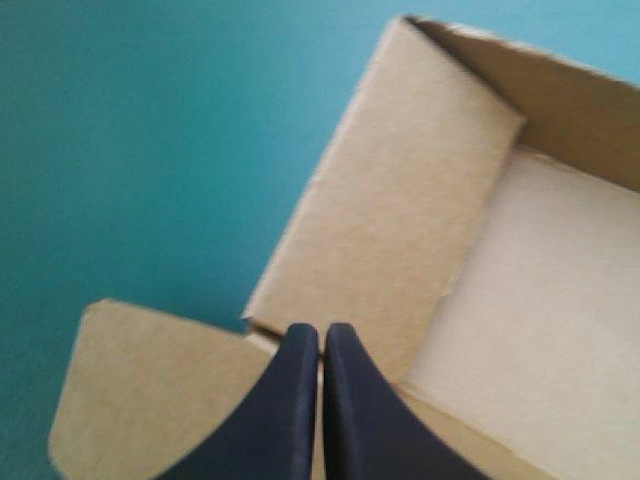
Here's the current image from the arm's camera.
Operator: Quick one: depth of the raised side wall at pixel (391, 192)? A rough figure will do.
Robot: 28 centimetres
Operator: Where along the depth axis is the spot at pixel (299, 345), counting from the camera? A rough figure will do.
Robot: 11 centimetres
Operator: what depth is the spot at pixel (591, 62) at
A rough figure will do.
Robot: 36 centimetres
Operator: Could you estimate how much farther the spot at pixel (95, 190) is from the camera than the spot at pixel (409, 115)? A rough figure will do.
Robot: 14 centimetres
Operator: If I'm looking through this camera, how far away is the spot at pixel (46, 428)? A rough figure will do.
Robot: 38 centimetres
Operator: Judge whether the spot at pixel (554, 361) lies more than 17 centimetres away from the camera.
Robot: yes
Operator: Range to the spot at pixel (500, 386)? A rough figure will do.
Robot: 33 centimetres
